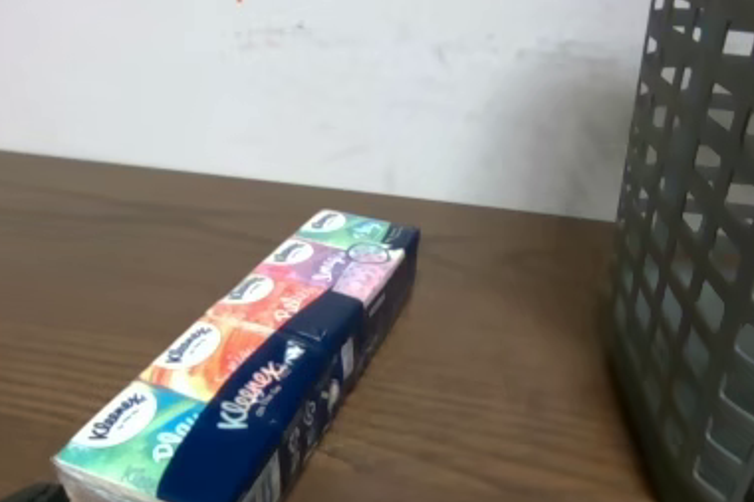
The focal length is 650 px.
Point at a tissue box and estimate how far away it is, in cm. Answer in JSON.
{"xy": [183, 461], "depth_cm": 25.2}
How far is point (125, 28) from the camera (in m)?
0.577
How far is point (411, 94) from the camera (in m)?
0.575
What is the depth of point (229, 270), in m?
0.481
